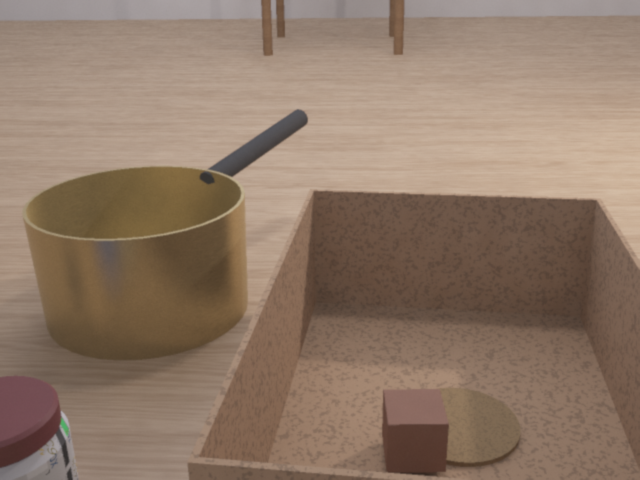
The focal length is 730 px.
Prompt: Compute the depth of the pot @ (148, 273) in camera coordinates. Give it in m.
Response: 0.603 m.

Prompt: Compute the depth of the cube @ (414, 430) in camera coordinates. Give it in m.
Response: 0.475 m.

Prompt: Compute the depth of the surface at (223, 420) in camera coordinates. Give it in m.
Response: 0.380 m.

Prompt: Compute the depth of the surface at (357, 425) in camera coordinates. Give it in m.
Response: 0.543 m.

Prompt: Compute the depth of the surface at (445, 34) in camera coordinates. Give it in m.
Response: 2.493 m.

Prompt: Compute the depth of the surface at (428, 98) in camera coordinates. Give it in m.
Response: 1.577 m.

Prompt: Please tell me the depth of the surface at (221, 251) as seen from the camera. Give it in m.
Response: 0.641 m.

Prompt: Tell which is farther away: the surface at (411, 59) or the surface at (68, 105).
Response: The surface at (411, 59).

